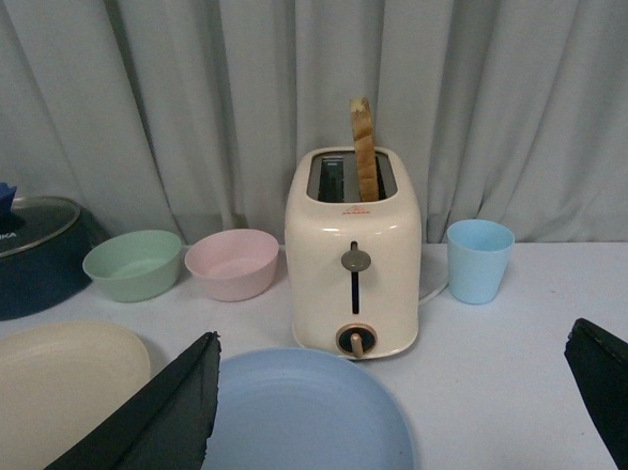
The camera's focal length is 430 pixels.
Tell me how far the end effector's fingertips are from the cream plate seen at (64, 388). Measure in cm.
44 cm

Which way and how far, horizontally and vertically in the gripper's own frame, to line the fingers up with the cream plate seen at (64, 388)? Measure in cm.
left 28 cm, down 26 cm

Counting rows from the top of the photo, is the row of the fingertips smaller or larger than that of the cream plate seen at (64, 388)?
smaller

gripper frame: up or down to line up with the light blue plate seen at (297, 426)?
down

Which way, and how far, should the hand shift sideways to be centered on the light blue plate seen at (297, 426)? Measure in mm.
left 47 mm

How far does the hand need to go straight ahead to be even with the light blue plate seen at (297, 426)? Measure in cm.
16 cm

